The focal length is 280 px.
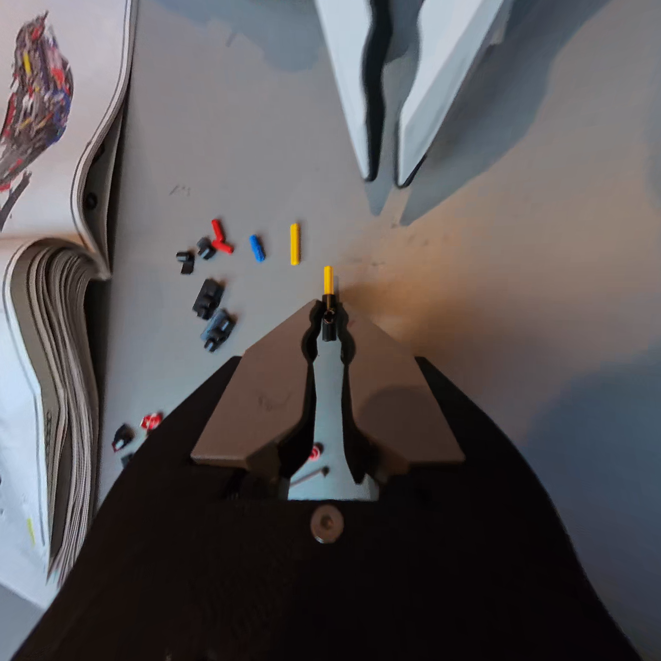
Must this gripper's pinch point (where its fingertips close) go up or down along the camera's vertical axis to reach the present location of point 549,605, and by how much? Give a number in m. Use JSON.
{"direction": "down", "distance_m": 0.056}

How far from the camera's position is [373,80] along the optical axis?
0.108m

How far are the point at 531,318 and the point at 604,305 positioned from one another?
2.7 centimetres

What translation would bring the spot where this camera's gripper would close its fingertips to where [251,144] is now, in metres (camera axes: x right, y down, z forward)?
(-0.050, -0.103, 0.024)

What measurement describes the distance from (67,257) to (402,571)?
0.803 ft

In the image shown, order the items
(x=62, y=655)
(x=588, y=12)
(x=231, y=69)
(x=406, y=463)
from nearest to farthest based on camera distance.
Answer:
(x=62, y=655) < (x=406, y=463) < (x=588, y=12) < (x=231, y=69)

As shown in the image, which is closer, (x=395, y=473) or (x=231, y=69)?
(x=395, y=473)

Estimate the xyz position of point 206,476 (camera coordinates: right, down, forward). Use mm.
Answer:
(-27, 32, 61)

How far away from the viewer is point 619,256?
0.118 metres

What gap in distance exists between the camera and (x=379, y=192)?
0.151 m

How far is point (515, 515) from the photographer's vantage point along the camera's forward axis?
0.055 meters

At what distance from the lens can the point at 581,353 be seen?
0.121 m

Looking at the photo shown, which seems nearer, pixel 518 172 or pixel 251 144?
pixel 518 172

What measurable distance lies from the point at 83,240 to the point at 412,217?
221mm

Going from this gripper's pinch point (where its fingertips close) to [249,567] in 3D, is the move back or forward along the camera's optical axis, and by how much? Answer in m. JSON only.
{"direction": "back", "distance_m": 0.108}

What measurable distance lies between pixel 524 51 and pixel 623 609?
24.8 cm

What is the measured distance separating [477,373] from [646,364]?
63 millimetres

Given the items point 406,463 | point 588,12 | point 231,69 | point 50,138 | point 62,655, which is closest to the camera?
point 62,655

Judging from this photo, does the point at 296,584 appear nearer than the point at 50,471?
Yes

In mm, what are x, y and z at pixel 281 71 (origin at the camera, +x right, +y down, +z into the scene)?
(-31, -160, 172)

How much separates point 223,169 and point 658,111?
218mm

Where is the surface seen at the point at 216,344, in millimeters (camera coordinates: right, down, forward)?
(-71, 8, 173)

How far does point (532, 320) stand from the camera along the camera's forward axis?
0.127m

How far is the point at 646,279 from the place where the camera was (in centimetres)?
11.5

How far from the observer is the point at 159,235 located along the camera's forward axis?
7.73 inches

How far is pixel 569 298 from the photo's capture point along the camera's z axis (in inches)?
4.84

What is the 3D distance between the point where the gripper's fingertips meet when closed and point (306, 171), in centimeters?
8.1
